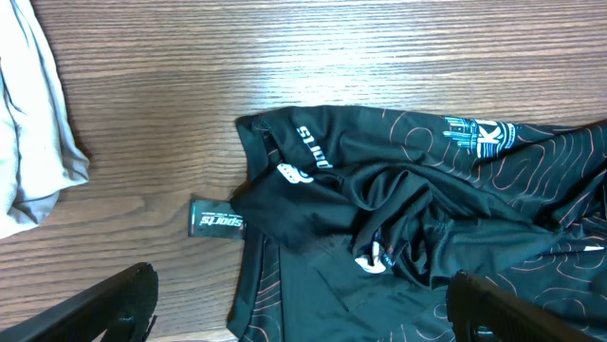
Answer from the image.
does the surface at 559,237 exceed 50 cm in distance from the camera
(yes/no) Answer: no
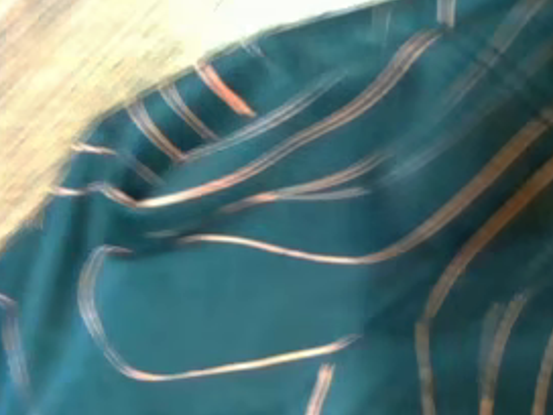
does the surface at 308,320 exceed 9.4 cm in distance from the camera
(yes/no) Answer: yes
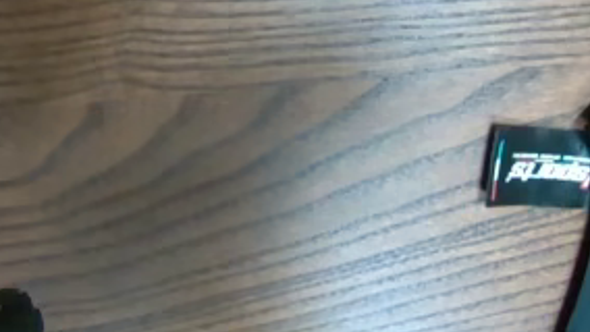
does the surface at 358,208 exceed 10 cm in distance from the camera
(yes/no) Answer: yes
